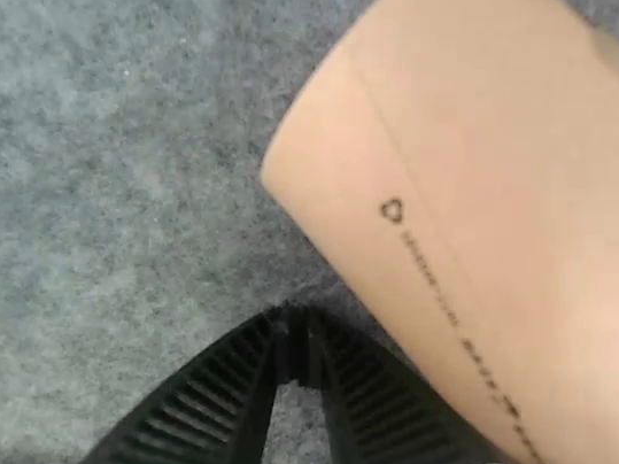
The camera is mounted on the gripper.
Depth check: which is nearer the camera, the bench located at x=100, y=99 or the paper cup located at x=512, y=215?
The paper cup.

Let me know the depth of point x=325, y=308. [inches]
Around 5in.

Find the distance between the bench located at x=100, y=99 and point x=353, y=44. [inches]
Around 3in.

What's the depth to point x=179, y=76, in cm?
Around 12cm.

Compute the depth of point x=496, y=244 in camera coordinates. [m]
Around 0.08m.

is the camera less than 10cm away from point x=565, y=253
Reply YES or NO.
YES.

